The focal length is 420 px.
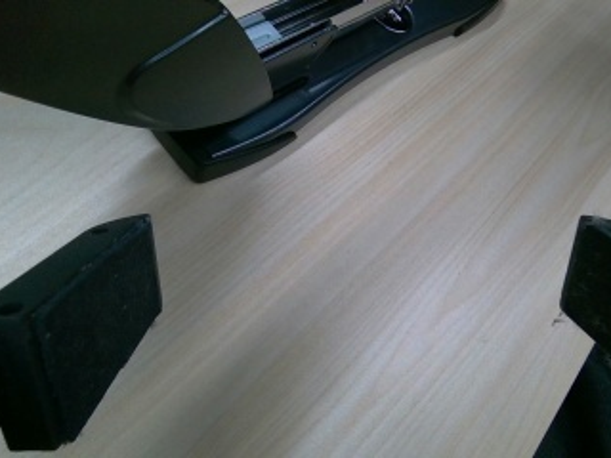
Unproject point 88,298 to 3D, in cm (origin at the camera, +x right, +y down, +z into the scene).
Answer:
(-3.5, 1.1, 7.0)

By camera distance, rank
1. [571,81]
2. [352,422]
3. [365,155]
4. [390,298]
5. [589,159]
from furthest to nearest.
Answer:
1. [571,81]
2. [589,159]
3. [365,155]
4. [390,298]
5. [352,422]

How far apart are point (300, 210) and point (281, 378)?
2.77 inches

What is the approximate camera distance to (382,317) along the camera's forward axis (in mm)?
175

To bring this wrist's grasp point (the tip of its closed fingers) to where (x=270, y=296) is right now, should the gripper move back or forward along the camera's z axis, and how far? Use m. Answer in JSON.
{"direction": "forward", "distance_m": 0.058}

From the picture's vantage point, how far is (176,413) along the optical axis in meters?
0.148

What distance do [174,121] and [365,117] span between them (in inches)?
4.32

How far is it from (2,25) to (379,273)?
0.483 feet

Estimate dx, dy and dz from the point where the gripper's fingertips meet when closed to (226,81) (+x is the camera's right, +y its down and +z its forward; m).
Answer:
(-0.041, -0.046, 0.015)

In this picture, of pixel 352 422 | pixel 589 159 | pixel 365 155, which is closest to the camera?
pixel 352 422

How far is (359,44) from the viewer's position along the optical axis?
0.677 ft

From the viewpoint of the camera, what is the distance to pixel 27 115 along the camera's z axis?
174mm

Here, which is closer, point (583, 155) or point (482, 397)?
point (482, 397)

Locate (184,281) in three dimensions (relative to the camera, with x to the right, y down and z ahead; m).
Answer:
(-0.046, 0.020, 0.164)

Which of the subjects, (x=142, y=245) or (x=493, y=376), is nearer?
(x=142, y=245)

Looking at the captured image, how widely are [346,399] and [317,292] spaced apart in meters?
0.043

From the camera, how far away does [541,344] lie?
0.186 m

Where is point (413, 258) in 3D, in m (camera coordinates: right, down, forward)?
(0.050, 0.014, 0.187)

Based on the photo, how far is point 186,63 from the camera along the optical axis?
10.7 centimetres

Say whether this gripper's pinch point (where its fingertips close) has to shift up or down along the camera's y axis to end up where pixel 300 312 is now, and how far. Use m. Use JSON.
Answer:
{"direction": "down", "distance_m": 0.032}

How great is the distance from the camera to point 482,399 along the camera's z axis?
0.563 ft

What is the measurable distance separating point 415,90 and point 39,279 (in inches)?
7.99

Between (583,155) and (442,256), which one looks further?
(583,155)

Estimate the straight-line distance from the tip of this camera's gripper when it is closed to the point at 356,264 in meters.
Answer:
0.072

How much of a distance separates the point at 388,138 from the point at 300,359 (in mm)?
116

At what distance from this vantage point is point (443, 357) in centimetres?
17.5

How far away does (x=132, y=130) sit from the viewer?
181mm
